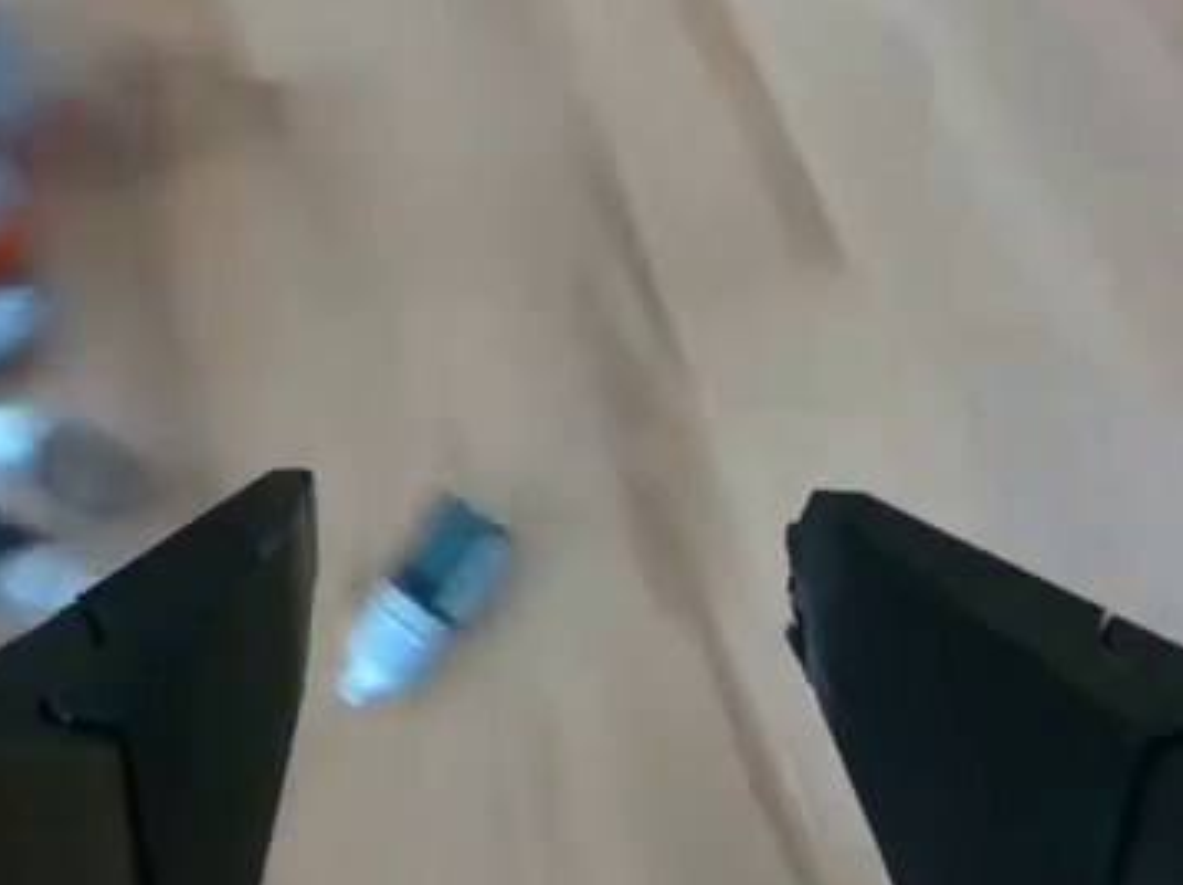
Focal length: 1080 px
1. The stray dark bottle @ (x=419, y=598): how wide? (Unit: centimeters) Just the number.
2.0
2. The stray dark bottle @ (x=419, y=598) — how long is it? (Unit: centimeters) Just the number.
5.1
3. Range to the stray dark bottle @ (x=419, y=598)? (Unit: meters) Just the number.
0.232
